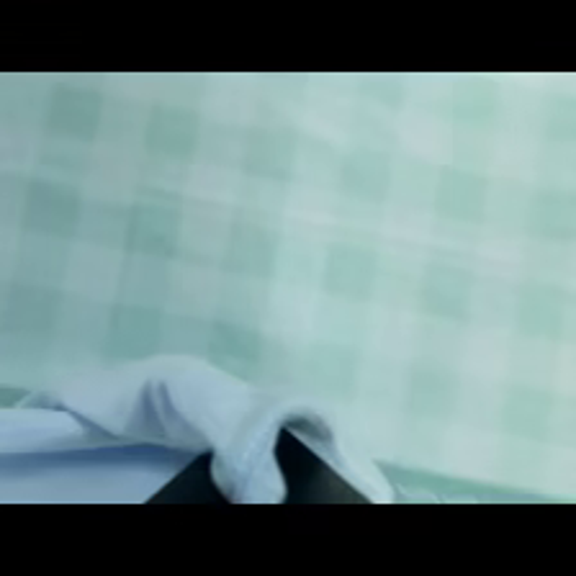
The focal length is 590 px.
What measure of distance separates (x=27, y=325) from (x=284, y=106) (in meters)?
0.278

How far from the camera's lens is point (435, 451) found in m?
0.486

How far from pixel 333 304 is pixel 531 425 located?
19.4 centimetres

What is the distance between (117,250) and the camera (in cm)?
48.5

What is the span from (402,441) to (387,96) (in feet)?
0.952

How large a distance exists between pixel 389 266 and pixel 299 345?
0.102 m

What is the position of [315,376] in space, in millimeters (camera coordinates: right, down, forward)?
(53, 47, 485)

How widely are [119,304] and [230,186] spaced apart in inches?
5.31

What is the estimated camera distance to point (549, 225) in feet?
1.652

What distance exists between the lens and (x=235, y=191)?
0.494 m

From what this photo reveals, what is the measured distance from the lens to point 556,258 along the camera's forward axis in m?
0.503

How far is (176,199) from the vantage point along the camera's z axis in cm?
49.0

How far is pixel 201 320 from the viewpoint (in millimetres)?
483

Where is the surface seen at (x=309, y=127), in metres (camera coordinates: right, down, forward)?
(0.050, -0.162, 0.495)

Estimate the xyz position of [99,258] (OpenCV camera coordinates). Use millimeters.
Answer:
(-124, -51, 483)

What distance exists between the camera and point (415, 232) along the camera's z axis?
49.7 centimetres

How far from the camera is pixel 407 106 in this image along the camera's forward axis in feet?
1.645

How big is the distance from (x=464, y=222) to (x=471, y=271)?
42mm
